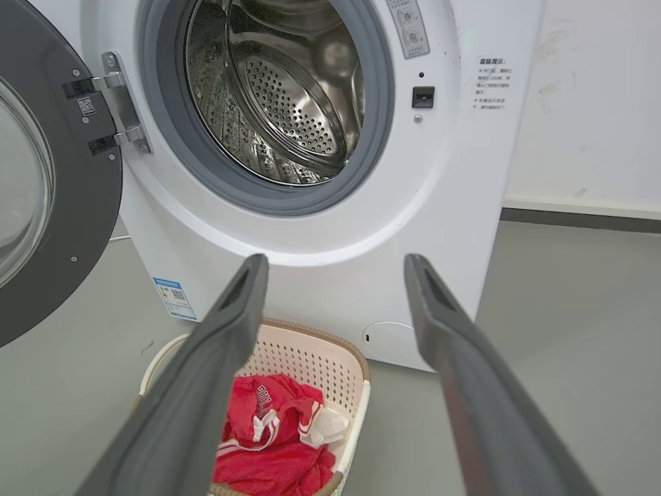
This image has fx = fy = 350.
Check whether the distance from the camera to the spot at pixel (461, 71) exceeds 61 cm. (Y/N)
N
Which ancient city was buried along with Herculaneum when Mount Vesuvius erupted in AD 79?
Pompeii was buried along with Herculaneum in that eruption.
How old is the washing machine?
Can't tell from the photo.
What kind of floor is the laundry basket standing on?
It is standing on a smooth, plain grey floor.
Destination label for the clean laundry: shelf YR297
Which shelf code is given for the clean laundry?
YR297
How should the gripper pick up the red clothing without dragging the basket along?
Pinch a loose fold of the fabric and lift it slowly straight up, keeping clear of the basket's rim.
